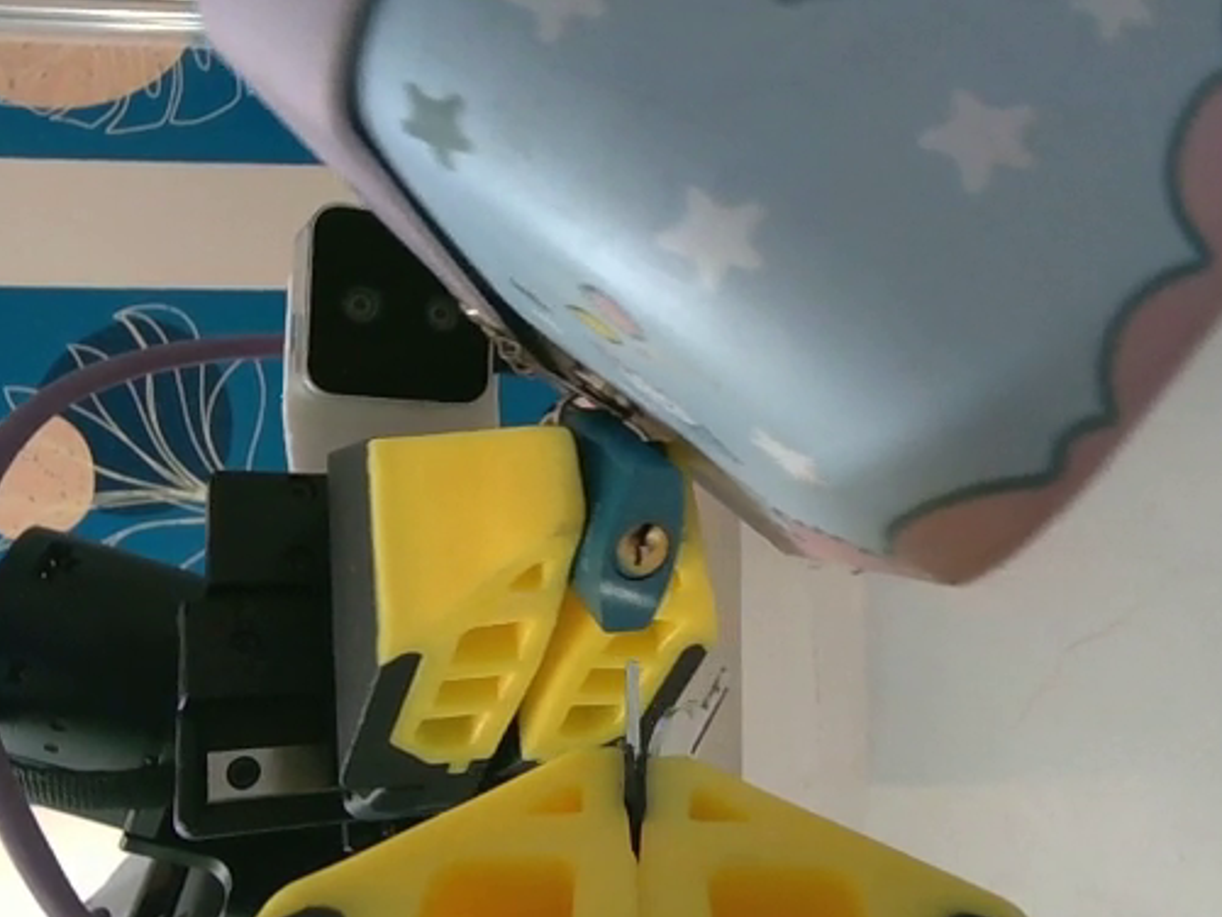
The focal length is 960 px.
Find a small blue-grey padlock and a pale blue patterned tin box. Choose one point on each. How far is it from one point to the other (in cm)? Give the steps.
Small blue-grey padlock: at (628, 515), depth: about 12.8 cm
Pale blue patterned tin box: at (879, 145), depth: about 6.3 cm
Gap across the image: about 3.3 cm
Depth gap = 12.8 - 6.3 = 6.5 cm
Total distance = sqrt(gap across the image^2 + depth gap^2) = sqrt(3.3^2 + 6.5^2) = 7.3 cm
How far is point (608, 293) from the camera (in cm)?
7.5
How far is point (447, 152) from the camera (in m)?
0.07
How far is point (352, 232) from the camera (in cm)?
20.6
